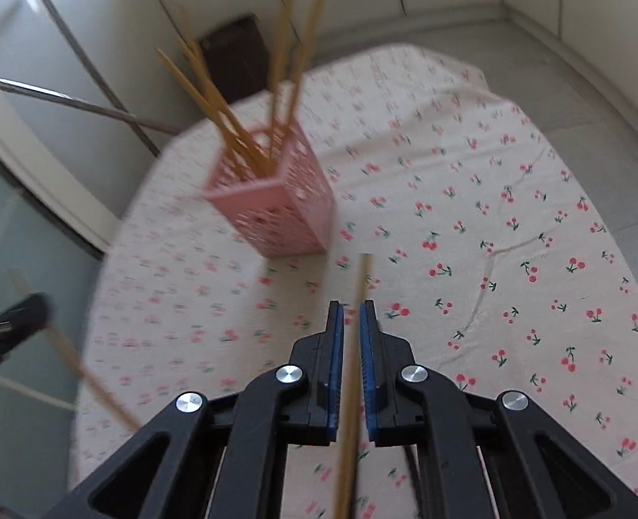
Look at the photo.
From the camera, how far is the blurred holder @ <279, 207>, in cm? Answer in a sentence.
It's about 23.6 cm away.

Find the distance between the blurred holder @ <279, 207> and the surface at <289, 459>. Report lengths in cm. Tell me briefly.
Roughly 19.4 cm.

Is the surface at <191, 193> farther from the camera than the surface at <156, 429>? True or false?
true

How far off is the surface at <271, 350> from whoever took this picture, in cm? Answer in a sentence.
I'd estimate 26.4 cm.

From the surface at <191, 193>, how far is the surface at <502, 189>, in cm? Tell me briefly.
About 38.2 cm apart.

